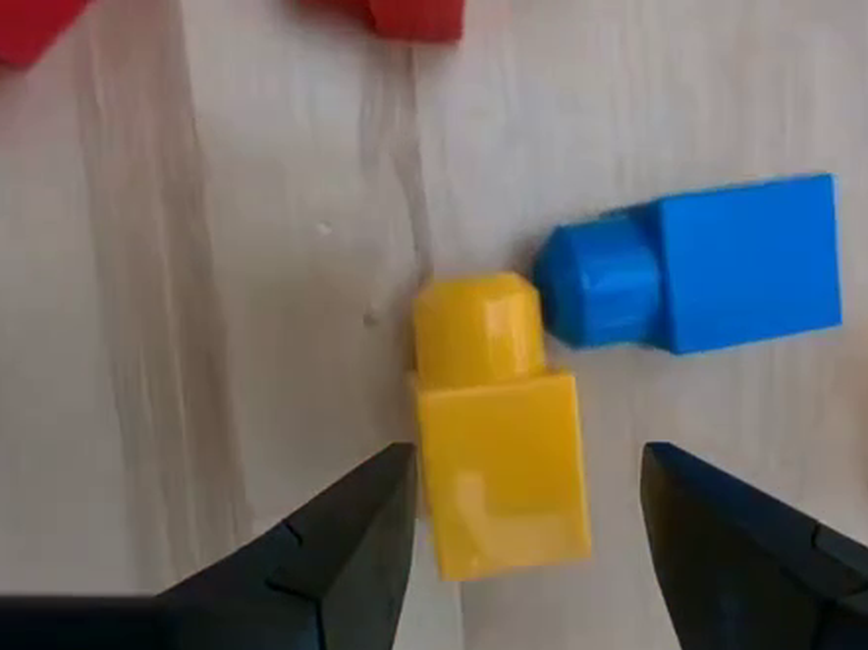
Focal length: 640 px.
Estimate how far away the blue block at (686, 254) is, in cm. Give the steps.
Actual size ≈ 3.0 cm
Endpoints: (677, 195), (702, 350)
Size in the image = √((702 − 677)² + (350 − 195)²) = 157 px
Distance = focal length × actual size / size in the image = 640 × 3.0 / 157 = 12.2 cm
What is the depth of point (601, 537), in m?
0.158
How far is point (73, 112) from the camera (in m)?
0.129
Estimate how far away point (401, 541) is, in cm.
9.3
